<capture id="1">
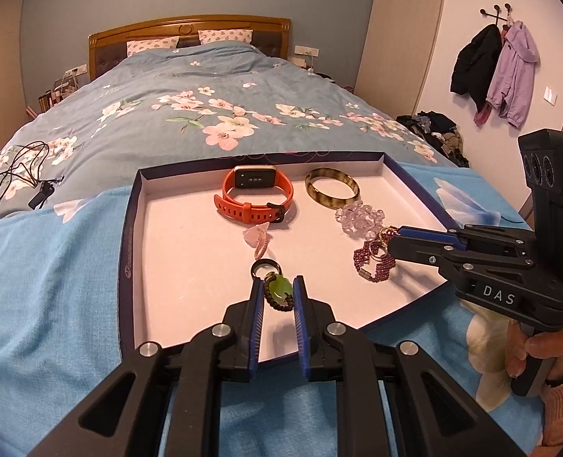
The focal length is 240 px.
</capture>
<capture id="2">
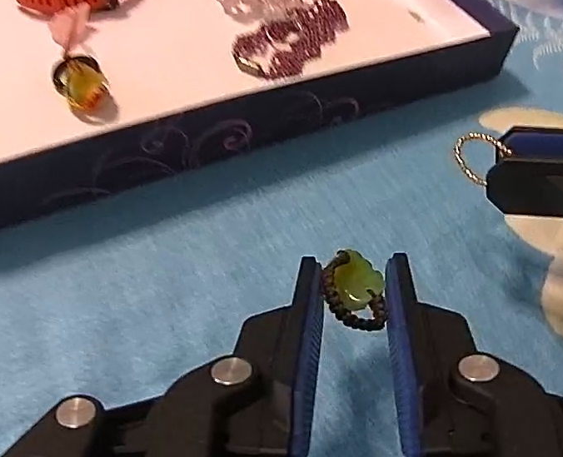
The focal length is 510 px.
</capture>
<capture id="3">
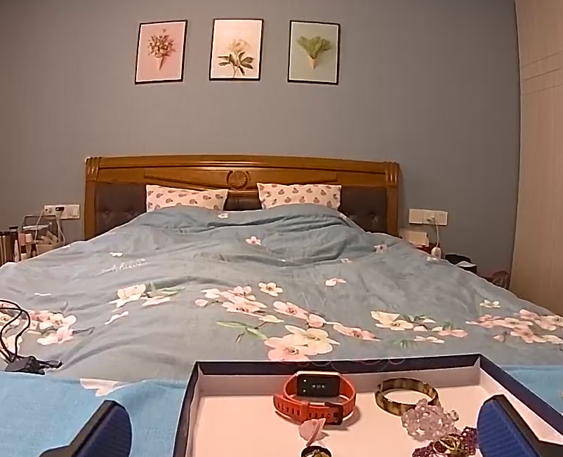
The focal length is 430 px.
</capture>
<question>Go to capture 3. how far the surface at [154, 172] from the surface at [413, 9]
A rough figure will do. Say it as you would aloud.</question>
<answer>one hundred eighty-six centimetres</answer>
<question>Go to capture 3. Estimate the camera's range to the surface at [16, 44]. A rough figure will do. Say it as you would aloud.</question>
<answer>two hundred twenty-nine centimetres</answer>
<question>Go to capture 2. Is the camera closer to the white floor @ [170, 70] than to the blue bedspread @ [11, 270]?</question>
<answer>no</answer>
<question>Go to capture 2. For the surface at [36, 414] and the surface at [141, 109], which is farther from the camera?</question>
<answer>the surface at [141, 109]</answer>
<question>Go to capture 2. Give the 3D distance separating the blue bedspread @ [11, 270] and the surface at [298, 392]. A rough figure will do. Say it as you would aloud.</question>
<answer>twelve centimetres</answer>
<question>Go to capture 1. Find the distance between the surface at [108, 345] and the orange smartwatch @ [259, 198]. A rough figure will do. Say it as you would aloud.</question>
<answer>eighteen centimetres</answer>
